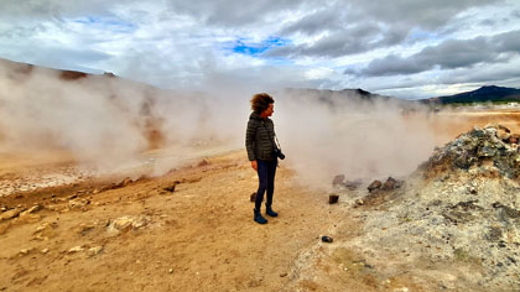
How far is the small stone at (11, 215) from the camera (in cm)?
519.9
